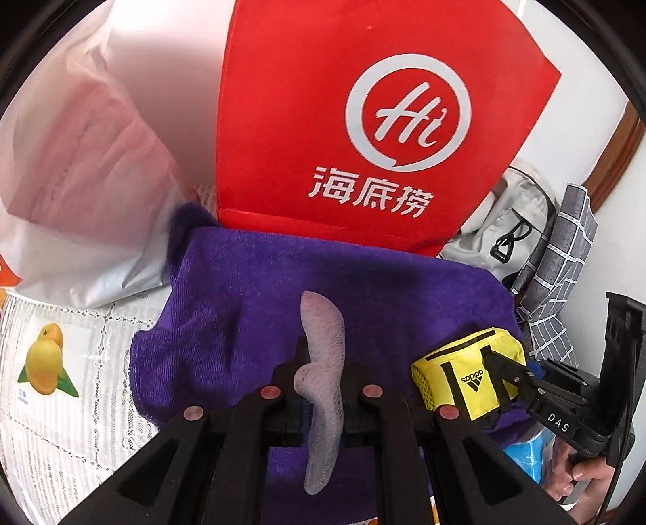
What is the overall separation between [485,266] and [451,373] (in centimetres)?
16.0

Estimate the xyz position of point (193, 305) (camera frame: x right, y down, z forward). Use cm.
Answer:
(-8.2, 1.6, 14.8)

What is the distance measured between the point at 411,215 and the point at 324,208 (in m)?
0.073

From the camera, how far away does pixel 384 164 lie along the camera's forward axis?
0.149 meters

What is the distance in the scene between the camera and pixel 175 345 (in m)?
0.123

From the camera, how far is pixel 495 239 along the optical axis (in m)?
0.242

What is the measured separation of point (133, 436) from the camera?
109mm

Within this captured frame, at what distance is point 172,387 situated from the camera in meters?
0.111

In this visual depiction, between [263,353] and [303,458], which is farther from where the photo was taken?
[263,353]

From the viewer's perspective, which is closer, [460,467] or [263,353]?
[460,467]

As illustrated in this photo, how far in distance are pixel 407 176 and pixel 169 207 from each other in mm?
174

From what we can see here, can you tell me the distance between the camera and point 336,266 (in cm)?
21.0

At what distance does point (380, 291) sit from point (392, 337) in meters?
0.044

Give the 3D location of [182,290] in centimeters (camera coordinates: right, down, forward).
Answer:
(-9.0, 0.7, 14.7)

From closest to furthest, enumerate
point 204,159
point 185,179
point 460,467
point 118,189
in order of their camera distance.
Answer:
point 460,467
point 118,189
point 185,179
point 204,159

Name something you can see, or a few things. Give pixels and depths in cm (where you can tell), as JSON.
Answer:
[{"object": "purple towel", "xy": [259, 307], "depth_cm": 18.9}, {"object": "thin mesh pouch", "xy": [323, 355]}]

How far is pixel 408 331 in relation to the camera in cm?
21.7

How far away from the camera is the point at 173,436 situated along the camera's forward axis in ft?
0.169
